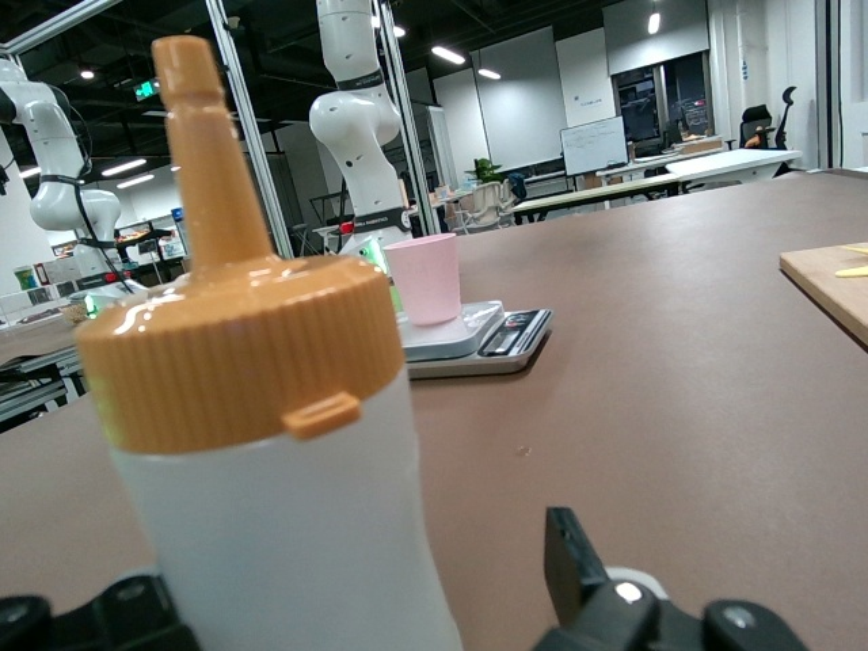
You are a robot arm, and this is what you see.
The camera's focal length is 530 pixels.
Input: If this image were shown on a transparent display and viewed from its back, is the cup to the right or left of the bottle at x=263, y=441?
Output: left
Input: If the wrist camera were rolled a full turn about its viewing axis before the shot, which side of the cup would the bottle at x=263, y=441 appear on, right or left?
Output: left
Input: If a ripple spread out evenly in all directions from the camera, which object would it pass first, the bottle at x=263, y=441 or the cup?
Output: the bottle
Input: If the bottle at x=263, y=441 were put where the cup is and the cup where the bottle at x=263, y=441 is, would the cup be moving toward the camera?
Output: yes
